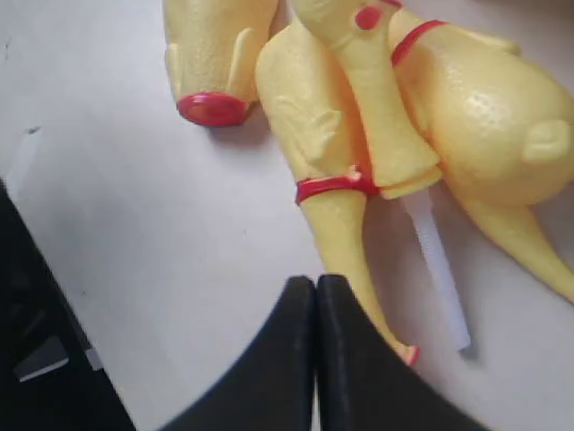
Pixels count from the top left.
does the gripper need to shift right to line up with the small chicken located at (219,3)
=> no
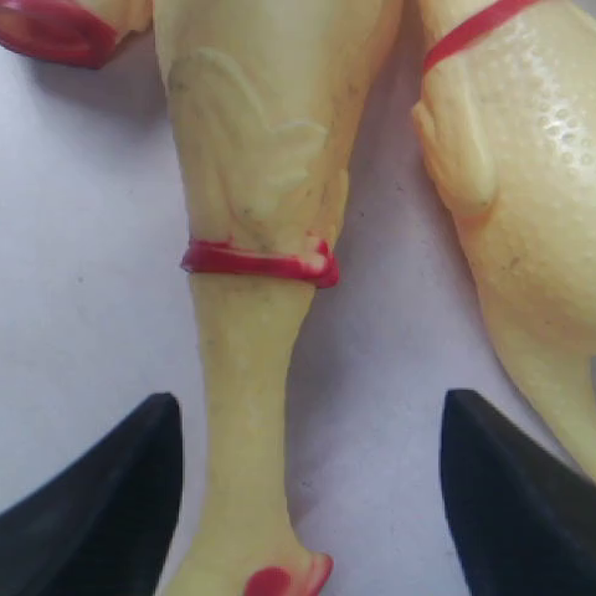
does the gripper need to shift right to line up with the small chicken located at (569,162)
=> yes
